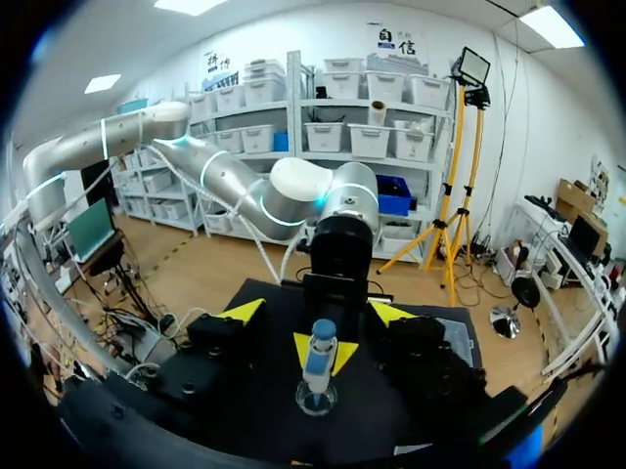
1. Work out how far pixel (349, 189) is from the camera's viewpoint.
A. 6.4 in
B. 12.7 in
B.
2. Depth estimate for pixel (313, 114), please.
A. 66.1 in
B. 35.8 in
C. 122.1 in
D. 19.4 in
A.
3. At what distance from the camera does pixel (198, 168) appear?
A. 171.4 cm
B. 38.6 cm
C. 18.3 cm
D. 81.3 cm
B.
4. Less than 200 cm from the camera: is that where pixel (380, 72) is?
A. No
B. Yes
B.
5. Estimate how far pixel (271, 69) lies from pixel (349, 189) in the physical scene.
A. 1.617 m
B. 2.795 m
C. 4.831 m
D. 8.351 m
A.
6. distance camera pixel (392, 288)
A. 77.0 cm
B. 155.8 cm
B.
